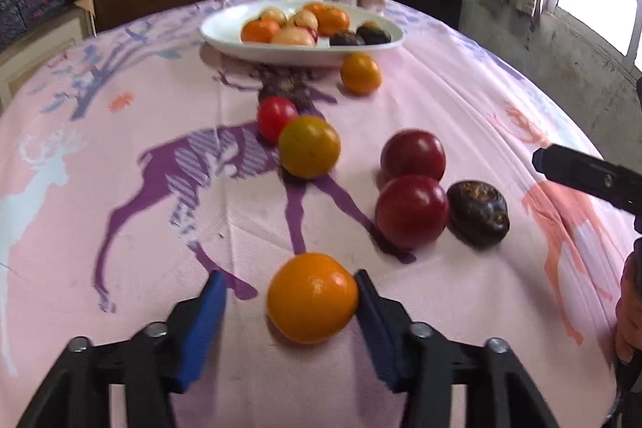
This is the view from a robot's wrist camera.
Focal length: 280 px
**To back away from the white plate located at (222, 27), should the gripper move toward the left or right side of the image?**
right

**Would `dist(the small fruit located at (312, 296)) < dist(the yellow fruit located at (310, 146))` evaluate to true, with dist measured from the camera?**
yes

**For a person standing opposite the camera and facing it, which side of the dark brown fruit located at (478, 207) is the small red tomato located at (277, 111) on from their point of view, left or right?**
right

**Suppose the small fruit located at (312, 296) stays put and the dark brown fruit located at (478, 207) is blown toward it. Would the dark brown fruit located at (478, 207) drift to the right in the photo?**
no

